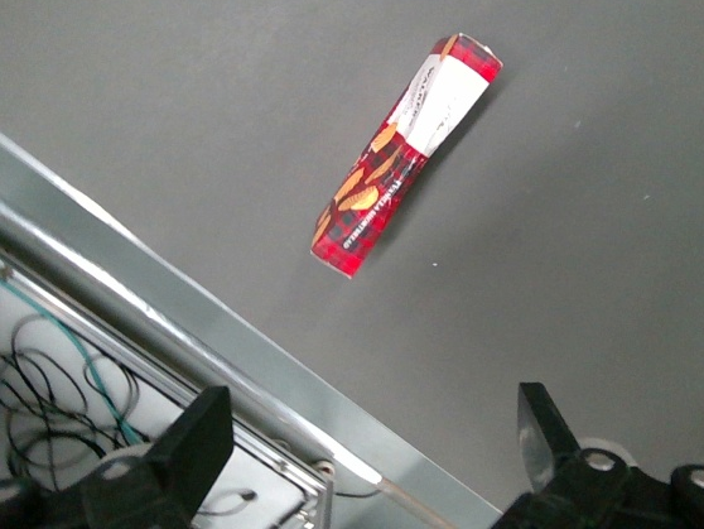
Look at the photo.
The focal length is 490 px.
**Question:** Shift the hand to face the red cookie box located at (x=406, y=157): how much over and up or down (cm)? Roughly is fine. Say it as you would aloud.
**Answer:** right by one centimetre / up by seven centimetres

**Question:** Compute the distance along the gripper's forward axis from the finger tips to the red cookie box. (in cm) Roughly is fine. Say it as you would aloud.
**Answer:** twenty-three centimetres

